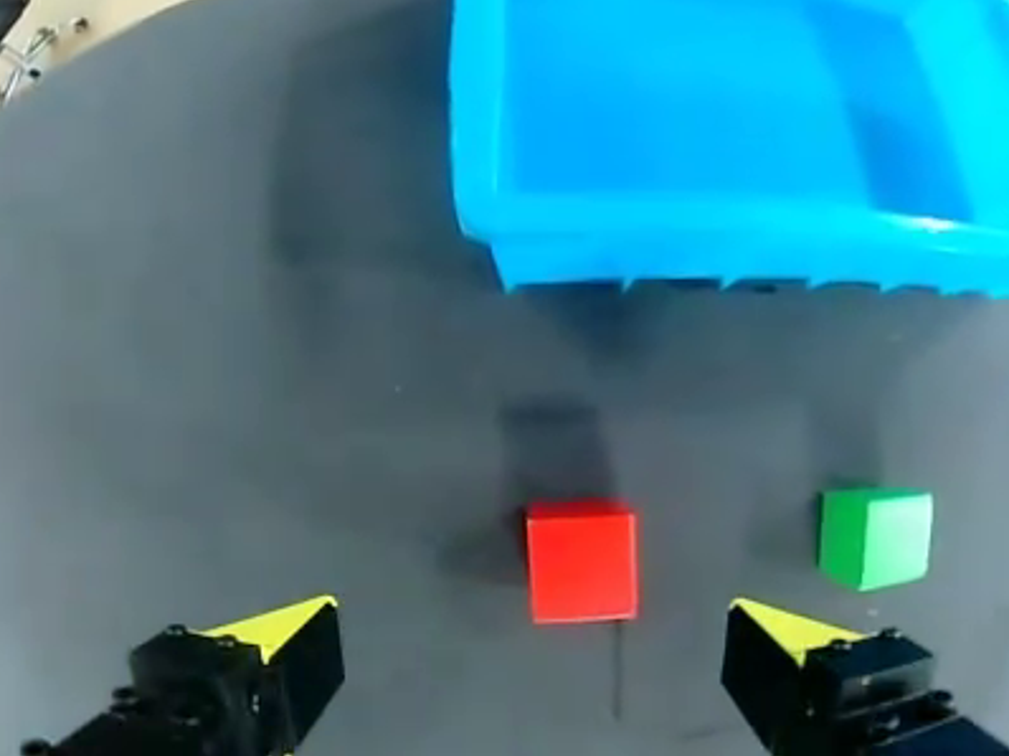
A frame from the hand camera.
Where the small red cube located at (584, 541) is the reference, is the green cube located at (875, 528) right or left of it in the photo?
right
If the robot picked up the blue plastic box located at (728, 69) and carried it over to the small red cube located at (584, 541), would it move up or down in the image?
down
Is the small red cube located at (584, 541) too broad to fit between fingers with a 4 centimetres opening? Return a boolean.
false
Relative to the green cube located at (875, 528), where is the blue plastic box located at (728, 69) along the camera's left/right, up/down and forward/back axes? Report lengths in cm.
left 2.9 centimetres / up 16.8 centimetres / forward 2.9 centimetres
